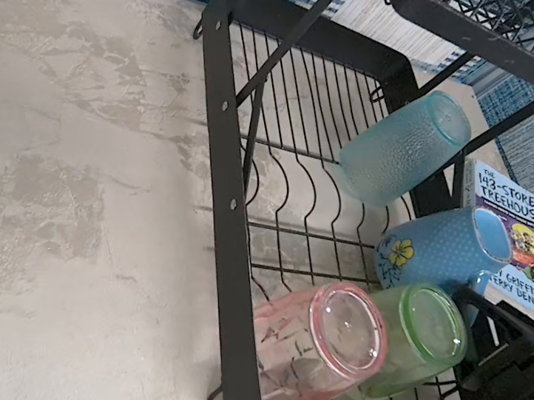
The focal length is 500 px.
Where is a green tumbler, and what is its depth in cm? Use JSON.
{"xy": [427, 341], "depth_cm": 36.9}
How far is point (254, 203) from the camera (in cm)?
49.1
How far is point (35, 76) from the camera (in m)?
0.439
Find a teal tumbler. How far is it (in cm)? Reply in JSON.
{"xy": [412, 143], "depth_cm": 48.5}
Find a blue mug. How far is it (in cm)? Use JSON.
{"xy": [452, 248], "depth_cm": 45.1}
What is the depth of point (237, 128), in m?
0.433
